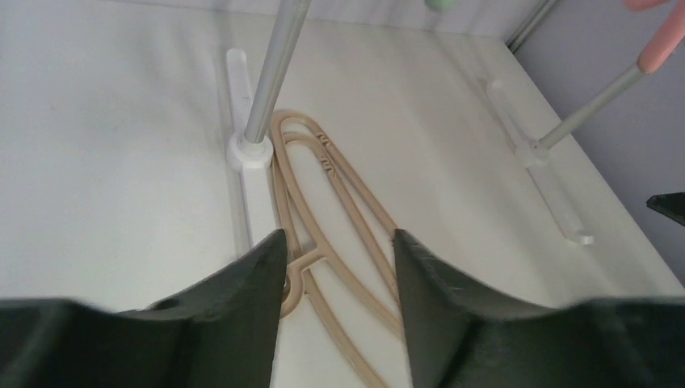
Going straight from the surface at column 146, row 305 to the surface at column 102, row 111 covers 10.1in.
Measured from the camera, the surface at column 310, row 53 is 24.2in away.
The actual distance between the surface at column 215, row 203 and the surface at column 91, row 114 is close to 7.6in.
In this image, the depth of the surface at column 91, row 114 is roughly 16.8in.
